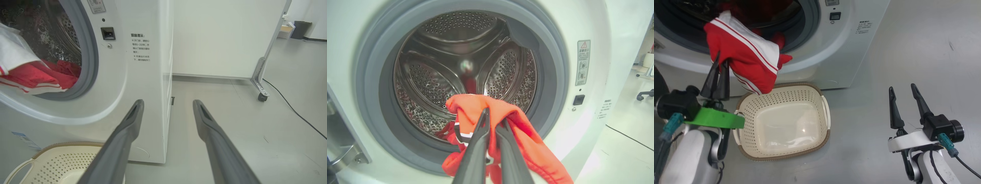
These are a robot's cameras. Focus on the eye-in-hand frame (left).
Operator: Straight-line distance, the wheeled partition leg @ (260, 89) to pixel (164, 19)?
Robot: 81.7 centimetres.
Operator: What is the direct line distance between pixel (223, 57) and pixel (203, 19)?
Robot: 27.0 centimetres.
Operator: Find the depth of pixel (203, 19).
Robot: 65.9 centimetres.
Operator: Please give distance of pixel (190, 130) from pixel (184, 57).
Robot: 45.7 centimetres.
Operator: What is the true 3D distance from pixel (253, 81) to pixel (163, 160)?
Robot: 78.1 centimetres.
